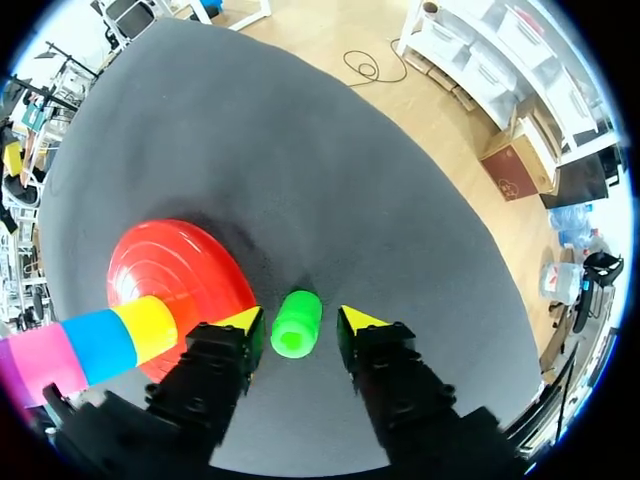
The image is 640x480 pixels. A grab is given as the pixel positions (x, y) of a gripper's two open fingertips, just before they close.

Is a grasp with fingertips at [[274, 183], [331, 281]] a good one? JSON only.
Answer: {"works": false, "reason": "misses"}

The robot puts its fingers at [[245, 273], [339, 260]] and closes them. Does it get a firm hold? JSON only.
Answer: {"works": false, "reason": "misses"}

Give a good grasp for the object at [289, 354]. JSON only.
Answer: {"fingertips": [[264, 304], [335, 325]]}

